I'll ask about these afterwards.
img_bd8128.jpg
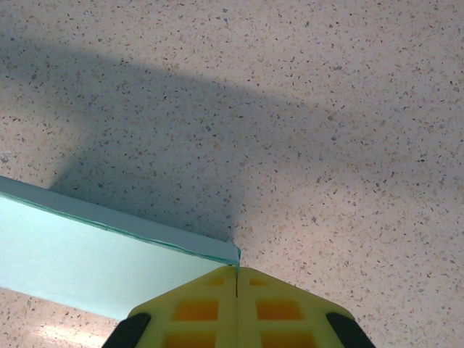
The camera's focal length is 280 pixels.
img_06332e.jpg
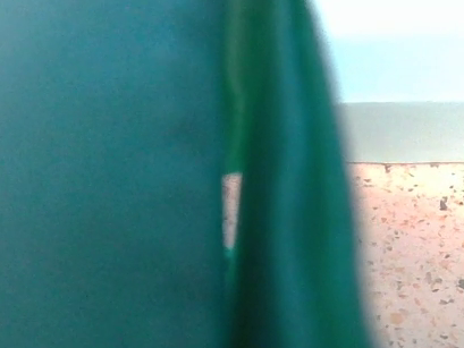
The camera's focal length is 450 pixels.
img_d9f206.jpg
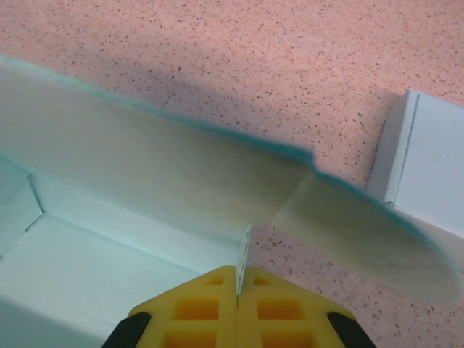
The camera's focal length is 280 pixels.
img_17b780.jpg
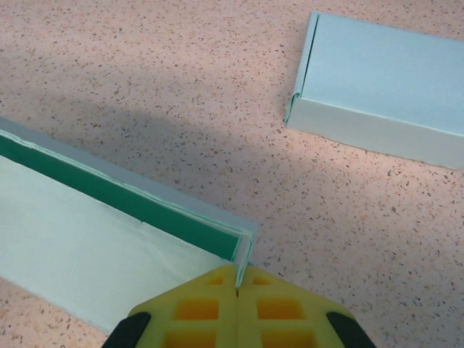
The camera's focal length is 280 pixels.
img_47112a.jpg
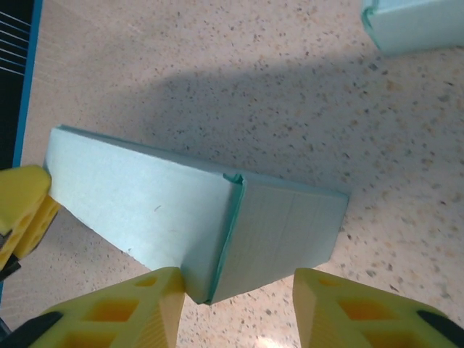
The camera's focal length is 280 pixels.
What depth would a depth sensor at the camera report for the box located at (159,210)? 10.1 centimeters
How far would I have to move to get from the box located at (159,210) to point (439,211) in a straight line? 12.9 centimeters
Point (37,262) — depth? 43.3 centimeters
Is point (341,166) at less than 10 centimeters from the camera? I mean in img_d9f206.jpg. no
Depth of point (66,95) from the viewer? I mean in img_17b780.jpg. 26.0 centimeters
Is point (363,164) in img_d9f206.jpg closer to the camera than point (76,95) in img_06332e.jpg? no
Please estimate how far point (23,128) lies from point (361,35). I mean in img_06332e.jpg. 15.2 centimeters
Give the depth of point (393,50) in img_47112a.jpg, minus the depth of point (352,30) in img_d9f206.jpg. -15.1 centimeters
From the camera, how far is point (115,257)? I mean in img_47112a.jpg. 30.0 centimeters
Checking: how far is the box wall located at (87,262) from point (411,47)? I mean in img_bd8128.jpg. 28.8 centimeters
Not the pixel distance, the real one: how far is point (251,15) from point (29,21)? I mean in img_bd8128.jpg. 19.1 centimeters
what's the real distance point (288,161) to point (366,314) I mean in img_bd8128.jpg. 13.3 centimeters
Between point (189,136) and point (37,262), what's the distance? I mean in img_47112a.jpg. 36.2 centimeters
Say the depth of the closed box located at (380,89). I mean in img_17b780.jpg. 21.8 centimeters
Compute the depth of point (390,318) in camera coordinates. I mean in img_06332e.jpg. 16.0 centimeters
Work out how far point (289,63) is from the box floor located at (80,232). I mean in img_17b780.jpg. 24.2 centimeters
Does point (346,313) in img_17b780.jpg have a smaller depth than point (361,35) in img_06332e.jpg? yes
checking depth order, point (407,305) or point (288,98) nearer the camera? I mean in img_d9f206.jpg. point (407,305)
